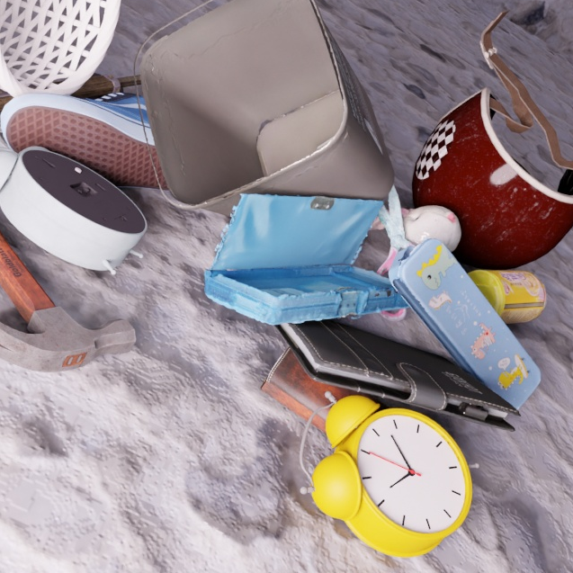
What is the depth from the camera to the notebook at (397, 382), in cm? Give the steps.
Edges: (282, 335), (518, 414)
Physical span parallel to the image plane ≈ 23.2 cm
Span in pixels = √((518 - 282)² + (414 - 335)²) = 249 px
Focal length ≈ 830 px
Depth = focal length · physical span / span in pixels = 830 · 23.2 / 249 = 77.3 cm
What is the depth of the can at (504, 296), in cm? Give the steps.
Edges: (476, 285), (543, 285)
Physical span parallel to the image plane ≈ 8.3 cm
Span in pixels = 543 - 476 = 67 px
Depth = focal length · physical span / span in pixels = 830 · 8.3 / 67 = 102.8 cm
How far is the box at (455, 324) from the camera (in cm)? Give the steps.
Edges: (405, 250), (525, 401)
Physical span parallel to the image plane ≈ 20.0 cm
Span in pixels = √((525 - 405)² + (401 - 250)²) = 193 px
Depth = focal length · physical span / span in pixels = 830 · 20.0 / 193 = 86.0 cm
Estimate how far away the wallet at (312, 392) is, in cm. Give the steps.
Edges: (286, 348), (356, 394)
Physical span parallel to the image plane ≈ 7.5 cm
Span in pixels = √((356 - 286)² + (394 - 348)²) = 84 px
Depth = focal length · physical span / span in pixels = 830 · 7.5 / 84 = 74.1 cm
